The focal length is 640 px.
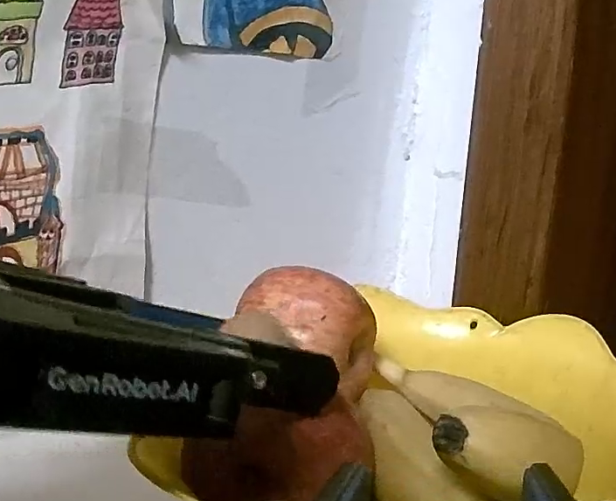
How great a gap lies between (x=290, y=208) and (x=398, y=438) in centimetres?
27.6

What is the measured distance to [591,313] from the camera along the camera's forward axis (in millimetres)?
490

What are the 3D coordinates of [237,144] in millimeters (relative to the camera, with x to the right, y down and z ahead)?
(-50, -73, 446)

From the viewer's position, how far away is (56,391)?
11.1 cm

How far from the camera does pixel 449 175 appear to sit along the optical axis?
0.50 metres

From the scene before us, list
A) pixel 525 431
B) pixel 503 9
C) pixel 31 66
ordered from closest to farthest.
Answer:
pixel 525 431, pixel 31 66, pixel 503 9

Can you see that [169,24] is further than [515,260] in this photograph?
No

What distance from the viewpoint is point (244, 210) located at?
460 millimetres

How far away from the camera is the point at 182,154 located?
424mm

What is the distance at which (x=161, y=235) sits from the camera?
427mm

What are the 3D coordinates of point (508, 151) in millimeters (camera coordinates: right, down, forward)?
(141, -73, 450)

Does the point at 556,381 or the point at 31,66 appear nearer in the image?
the point at 556,381

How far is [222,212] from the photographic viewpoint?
1.475ft

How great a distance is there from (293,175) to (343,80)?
8.1cm

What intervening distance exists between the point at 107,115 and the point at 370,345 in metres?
0.23

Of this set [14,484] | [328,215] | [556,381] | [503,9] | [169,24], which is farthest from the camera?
[328,215]

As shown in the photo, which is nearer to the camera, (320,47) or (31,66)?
(31,66)

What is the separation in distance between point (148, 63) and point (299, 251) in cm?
18.2

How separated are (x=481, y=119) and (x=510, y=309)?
0.14 metres

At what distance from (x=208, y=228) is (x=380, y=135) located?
16.1 centimetres

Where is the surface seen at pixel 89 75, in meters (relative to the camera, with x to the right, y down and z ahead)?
(-0.136, -0.107, 0.375)

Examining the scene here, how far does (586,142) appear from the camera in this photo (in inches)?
17.13

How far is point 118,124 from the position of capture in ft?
1.29
